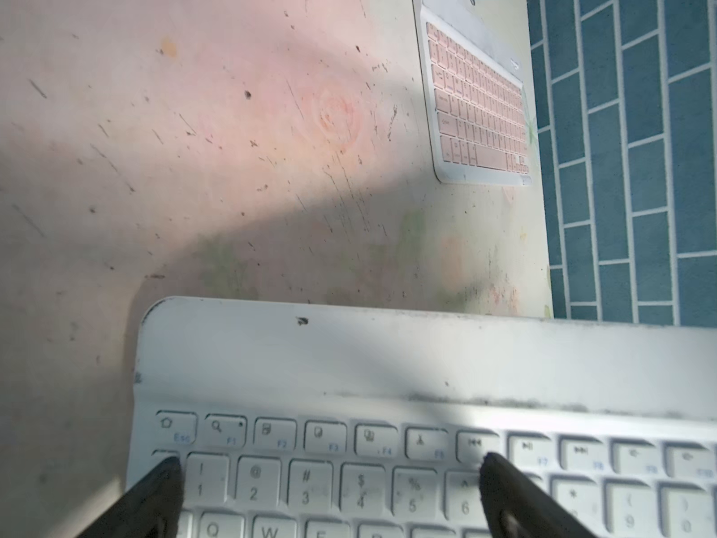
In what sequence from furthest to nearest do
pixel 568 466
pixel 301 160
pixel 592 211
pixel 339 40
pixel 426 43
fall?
pixel 592 211, pixel 426 43, pixel 339 40, pixel 301 160, pixel 568 466

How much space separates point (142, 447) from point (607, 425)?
5.84 inches

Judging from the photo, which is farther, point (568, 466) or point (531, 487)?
point (568, 466)

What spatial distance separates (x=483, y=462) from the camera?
0.091 m

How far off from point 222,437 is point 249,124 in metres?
0.118

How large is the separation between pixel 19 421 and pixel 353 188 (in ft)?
0.533

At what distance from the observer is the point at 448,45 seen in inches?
10.82

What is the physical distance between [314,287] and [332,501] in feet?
0.288

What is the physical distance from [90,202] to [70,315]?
0.111 feet

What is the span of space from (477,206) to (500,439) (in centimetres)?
24.5

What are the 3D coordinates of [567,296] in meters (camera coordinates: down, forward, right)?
(0.047, 0.556, 0.358)

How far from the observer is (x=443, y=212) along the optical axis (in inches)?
10.14

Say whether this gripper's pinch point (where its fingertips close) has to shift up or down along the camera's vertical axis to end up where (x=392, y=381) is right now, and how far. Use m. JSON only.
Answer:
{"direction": "up", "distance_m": 0.021}

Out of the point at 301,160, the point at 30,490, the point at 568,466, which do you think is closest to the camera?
the point at 30,490

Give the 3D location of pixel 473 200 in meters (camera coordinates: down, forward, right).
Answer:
(-0.060, 0.303, 0.108)

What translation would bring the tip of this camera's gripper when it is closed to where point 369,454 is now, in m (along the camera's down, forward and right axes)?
(0.000, 0.002, 0.012)

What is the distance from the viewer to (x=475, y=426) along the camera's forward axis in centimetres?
10.0

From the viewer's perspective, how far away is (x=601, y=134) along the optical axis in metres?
0.505

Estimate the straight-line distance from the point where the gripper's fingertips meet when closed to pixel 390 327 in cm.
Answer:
4.2

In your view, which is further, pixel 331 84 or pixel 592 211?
pixel 592 211

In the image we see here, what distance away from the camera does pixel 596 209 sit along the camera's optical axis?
51.7 centimetres

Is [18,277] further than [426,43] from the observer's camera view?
No

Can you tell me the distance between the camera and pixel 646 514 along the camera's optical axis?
0.329 ft

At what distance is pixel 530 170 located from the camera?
1.470 feet

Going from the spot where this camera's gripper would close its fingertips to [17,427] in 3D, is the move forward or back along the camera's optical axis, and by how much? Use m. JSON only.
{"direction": "back", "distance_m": 0.019}

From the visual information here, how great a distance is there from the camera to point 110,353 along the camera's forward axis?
9.0 cm

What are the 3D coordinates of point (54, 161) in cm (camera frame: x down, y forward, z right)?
(-3.1, 8.4, -9.2)
